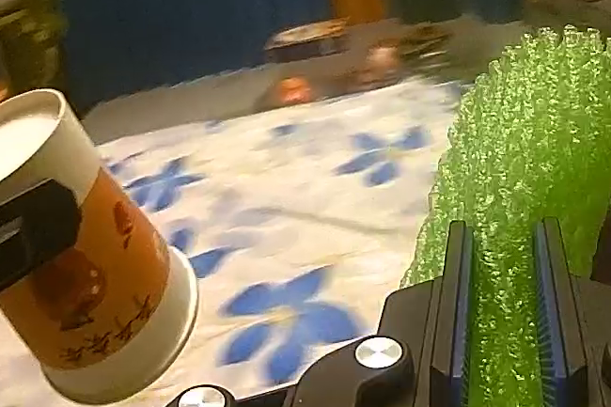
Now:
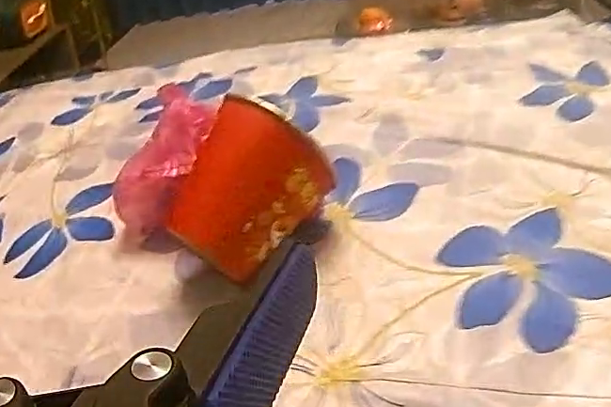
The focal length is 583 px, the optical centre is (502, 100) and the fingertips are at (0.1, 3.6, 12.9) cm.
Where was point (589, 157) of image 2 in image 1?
[374, 219]
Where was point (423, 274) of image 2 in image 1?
[208, 323]
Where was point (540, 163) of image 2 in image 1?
[331, 227]
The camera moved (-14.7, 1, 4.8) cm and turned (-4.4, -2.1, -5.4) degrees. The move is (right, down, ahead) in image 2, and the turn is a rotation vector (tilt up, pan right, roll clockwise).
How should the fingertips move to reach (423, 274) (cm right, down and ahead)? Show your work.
Match in image 1: (208, 323)
Lens distortion: too large to triangulate
Depth ≈ 28.8 cm
Right of the camera ≈ -4.0 cm
Down from the camera ≈ 9.0 cm
Offset = (right, down, depth) - fingertips = (-4.0, 9.0, 28.8) - (0.1, 3.6, 12.9) = (-4.1, 5.4, 15.9) cm
Between the fingers? no
